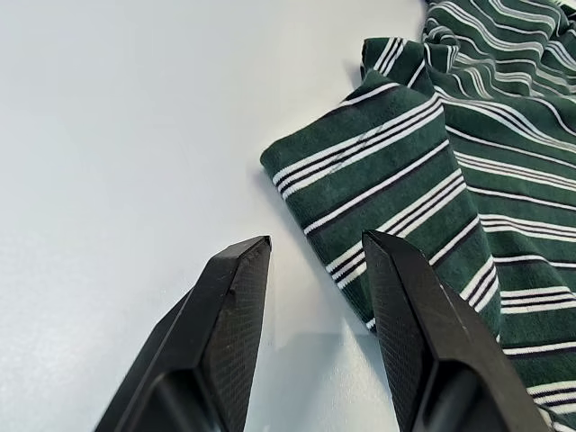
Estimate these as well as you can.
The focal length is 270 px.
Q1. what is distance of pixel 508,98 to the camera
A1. 19.4 cm

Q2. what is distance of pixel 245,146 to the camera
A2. 13.4 cm

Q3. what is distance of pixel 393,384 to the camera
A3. 7.2 cm

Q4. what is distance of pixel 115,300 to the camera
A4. 10.0 cm

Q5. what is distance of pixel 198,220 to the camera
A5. 11.6 cm

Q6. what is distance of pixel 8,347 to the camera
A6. 8.7 cm

